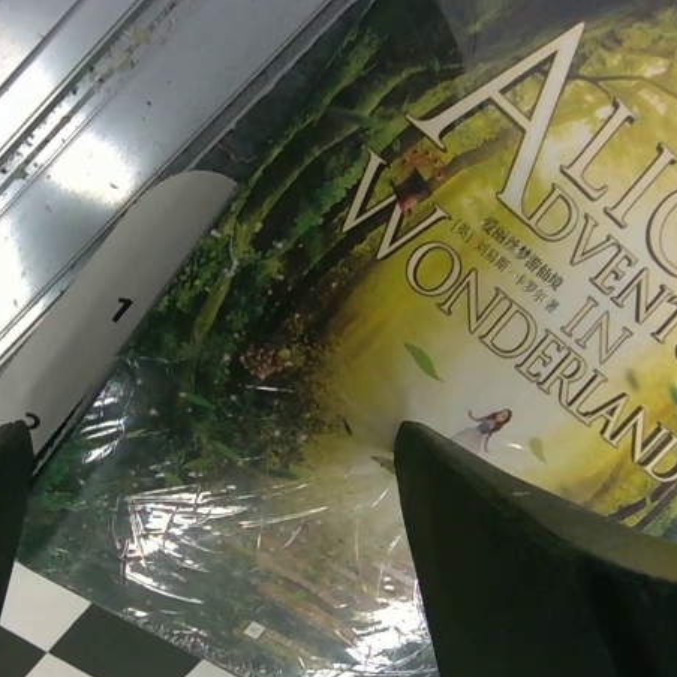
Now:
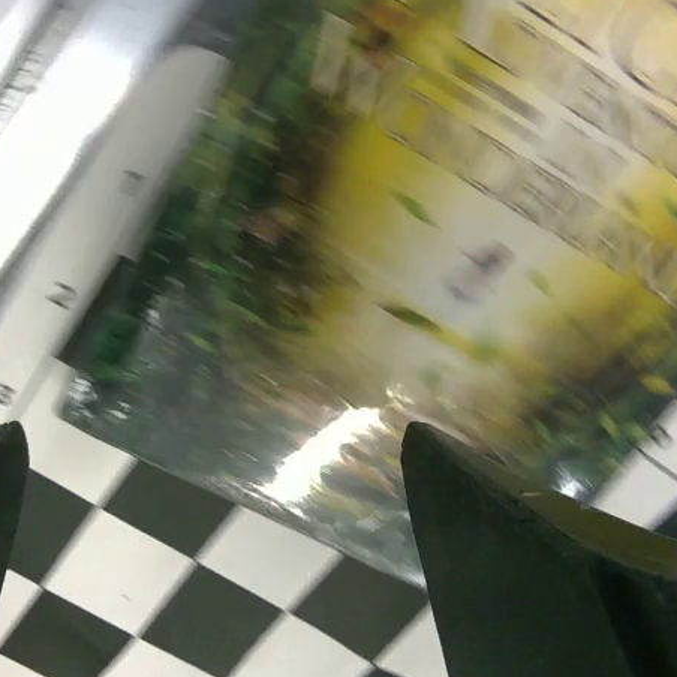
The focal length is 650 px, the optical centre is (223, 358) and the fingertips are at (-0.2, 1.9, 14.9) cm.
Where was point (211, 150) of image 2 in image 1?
[214, 273]
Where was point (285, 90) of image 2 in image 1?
[304, 220]
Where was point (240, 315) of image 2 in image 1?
[219, 453]
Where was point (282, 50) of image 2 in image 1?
[311, 178]
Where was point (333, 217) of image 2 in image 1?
[335, 359]
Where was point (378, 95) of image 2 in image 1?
[401, 238]
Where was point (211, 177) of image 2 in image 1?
[208, 302]
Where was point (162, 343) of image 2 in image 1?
[131, 478]
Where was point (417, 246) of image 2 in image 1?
[418, 398]
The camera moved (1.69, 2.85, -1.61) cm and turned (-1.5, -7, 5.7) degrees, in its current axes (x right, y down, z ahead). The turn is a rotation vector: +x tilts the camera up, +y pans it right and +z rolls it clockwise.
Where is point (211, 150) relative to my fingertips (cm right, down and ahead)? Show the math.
Same point in image 1: (214, 273)
Lens distortion: small
Without the rotation = (214, 273) rotated by (1.5, 7, -5.7) degrees = (284, 253)
Shift in y = 253 − 150 = 103 px
Pixels from centre = 253 − 358 = -105 px
Depth = (focal length × move down − pixels from centre × move ahead) ÷ shift = (650 × 2.85 − (-105) × (-1.61)) ÷ 103 = (1852.5 − 169.05) ÷ 103 = 1683.45 ÷ 103 = 16.3 cm
Right of the camera = (x − centre x) × depth ÷ focal length = (211 − 223) × 16.3 ÷ 650 = -0.3 cm
Down from the camera = (y − centre y) × depth ÷ focal length = (150 − 358) × 16.3 ÷ 650 = -5.2 cm
From the fingertips = (right, down, depth) − fingertips = (-0.3, -5.2, 16.3) − (-0.2, 1.9, 14.9) = (-0.1, -7.1, 1.4) cm
Would closing now pinch that exact spot? no
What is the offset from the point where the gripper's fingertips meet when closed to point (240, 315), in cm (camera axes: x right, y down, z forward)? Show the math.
Same point in image 1: (219, 453)
Lens distortion: small
Without the rotation = (219, 453) rotated by (1.5, 7, -5.7) degrees = (307, 432)
Shift in y = 432 − 315 = 117 px
Pixels from centre = 432 − 358 = 74 px
Depth = (focal length × move down − pixels from centre × move ahead) ÷ shift = (650 × 2.85 − 74 × (-1.61)) ÷ 117 = (1852.5 − (-119.14)) ÷ 117 = 1971.64 ÷ 117 = 16.9 cm
Right of the camera = (x − centre x) × depth ÷ focal length = (240 − 223) × 16.9 ÷ 650 = 0.4 cm
Down from the camera = (y − centre y) × depth ÷ focal length = (315 − 358) × 16.9 ÷ 650 = -1.1 cm
From the fingertips = (right, down, depth) − fingertips = (0.4, -1.1, 16.9) − (-0.2, 1.9, 14.9) = (0.6, -3.0, 2.0) cm
Would closing now pinch that exact spot? no
